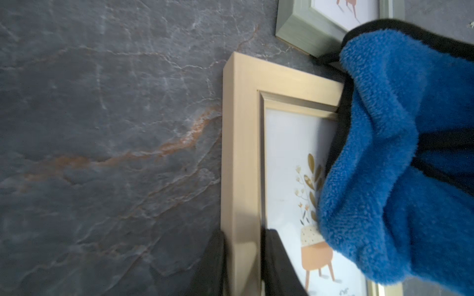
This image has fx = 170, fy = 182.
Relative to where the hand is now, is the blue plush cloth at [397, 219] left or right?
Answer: Right
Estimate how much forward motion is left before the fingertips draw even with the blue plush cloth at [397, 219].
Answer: About 5 millimetres
